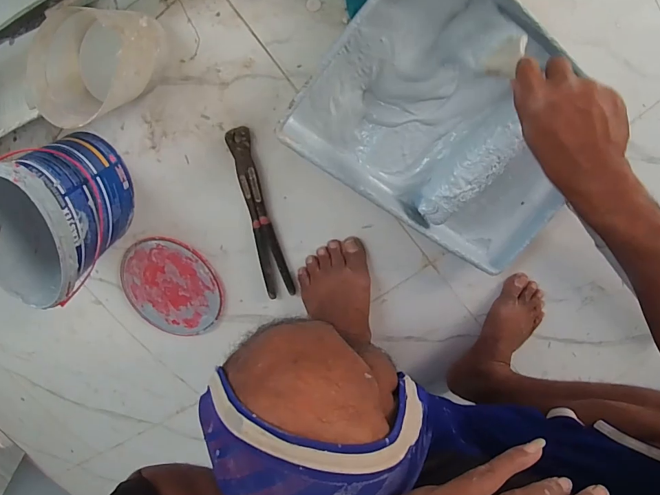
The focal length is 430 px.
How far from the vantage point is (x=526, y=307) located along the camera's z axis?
0.60m

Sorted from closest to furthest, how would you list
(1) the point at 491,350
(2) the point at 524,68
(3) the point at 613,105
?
1. (3) the point at 613,105
2. (2) the point at 524,68
3. (1) the point at 491,350

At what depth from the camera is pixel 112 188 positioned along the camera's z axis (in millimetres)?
512

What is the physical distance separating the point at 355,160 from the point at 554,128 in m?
0.27

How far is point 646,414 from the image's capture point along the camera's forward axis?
1.096 feet

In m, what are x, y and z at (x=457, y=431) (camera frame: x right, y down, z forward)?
(0.146, 0.229, 0.469)

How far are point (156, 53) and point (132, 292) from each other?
38.1 centimetres

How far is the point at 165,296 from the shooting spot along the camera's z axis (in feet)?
2.09

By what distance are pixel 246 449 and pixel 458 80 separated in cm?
44.0

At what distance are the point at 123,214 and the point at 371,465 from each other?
0.50 meters

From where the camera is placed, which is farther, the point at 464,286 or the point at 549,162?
the point at 464,286

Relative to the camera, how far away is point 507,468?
0.623ft

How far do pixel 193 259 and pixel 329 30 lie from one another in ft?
1.21

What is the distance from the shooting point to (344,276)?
1.910ft

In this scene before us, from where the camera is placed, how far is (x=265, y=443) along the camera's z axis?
19.3 cm

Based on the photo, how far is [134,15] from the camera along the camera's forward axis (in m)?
0.40

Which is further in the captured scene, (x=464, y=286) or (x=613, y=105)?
(x=464, y=286)

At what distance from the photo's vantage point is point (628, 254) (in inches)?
10.67

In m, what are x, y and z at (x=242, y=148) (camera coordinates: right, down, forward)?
(-0.112, -0.121, 0.520)

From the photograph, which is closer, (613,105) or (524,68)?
(613,105)

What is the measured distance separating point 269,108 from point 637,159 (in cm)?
53.1

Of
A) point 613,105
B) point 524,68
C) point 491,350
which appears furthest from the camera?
point 491,350

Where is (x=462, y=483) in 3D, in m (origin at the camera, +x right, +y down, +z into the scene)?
(0.062, 0.124, 0.186)
